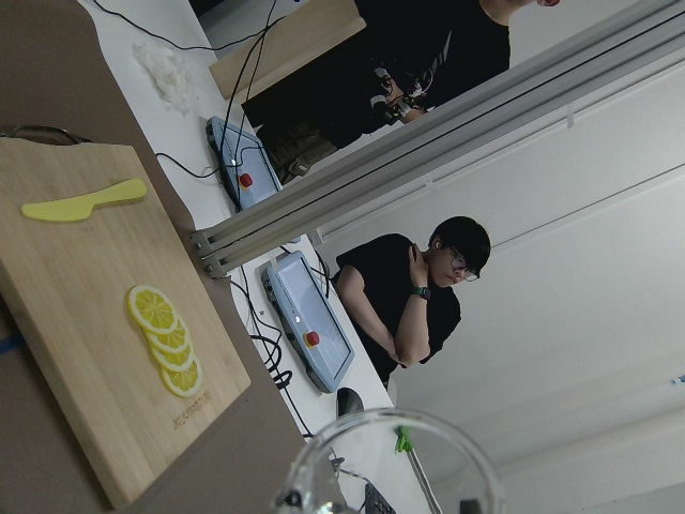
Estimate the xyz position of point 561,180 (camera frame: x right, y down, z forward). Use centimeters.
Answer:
(102.2, -35.2, 232.5)

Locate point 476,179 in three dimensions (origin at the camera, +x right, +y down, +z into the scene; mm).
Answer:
(646, -369, 2406)

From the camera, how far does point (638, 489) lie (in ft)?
6.404

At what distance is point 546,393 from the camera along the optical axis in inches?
100.87

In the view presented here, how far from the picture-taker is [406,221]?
2.530m

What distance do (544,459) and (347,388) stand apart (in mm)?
1622

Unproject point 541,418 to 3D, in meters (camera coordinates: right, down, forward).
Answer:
(1.016, 0.839, 2.550)

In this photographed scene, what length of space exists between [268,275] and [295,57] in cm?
56.7

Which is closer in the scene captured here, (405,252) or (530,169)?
(405,252)

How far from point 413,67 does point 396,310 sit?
829mm

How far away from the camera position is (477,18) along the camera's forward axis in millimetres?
1478

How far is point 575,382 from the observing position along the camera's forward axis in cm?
251.6

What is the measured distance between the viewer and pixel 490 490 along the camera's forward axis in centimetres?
33.3

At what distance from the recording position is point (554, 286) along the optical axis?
2442 mm

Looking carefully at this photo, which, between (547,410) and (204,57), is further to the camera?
(547,410)

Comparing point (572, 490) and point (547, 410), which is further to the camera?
point (547, 410)

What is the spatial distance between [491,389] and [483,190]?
105.5 cm

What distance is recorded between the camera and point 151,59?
96.1 centimetres

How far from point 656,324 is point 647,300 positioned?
132mm

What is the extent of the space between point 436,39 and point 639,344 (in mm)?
2007

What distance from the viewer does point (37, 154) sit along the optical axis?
46.2 cm

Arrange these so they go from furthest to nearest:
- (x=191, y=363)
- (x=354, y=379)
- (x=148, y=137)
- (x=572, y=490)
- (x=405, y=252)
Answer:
(x=572, y=490)
(x=405, y=252)
(x=354, y=379)
(x=148, y=137)
(x=191, y=363)

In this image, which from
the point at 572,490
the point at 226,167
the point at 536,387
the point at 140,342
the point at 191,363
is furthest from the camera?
the point at 536,387
